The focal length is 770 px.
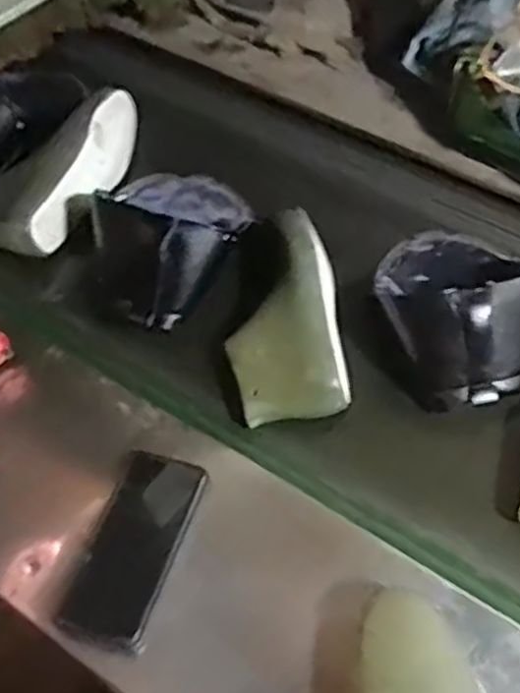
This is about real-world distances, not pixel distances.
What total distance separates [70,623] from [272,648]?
0.17m

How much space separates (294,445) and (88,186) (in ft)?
1.74

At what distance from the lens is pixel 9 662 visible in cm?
143.7

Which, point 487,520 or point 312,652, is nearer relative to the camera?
point 312,652

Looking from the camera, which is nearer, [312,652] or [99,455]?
[312,652]

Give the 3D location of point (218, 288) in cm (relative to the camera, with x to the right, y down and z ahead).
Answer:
(-4.6, -6.6, 91.0)

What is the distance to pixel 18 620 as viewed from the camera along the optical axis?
145.3 cm

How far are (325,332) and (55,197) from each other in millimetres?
477

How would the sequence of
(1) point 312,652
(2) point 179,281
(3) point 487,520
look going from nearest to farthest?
1. (1) point 312,652
2. (3) point 487,520
3. (2) point 179,281

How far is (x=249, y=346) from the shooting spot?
2.660ft

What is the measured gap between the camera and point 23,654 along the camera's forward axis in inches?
57.19

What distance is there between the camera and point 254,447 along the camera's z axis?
31.04 inches

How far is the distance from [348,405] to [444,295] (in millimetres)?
150

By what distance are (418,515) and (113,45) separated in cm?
85.8

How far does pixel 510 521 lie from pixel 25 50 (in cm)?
92.8

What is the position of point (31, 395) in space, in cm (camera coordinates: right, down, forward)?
(-25.0, 5.6, 88.0)

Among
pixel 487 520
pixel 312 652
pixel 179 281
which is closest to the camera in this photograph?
pixel 312 652

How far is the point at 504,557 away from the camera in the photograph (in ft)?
2.27

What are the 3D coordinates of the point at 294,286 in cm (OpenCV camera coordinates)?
(3.7, -6.1, 80.2)

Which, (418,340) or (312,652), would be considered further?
(418,340)

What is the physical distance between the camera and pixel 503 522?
28.17 inches

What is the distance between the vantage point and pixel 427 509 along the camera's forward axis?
74.2cm

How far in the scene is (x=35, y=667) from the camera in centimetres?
145.8
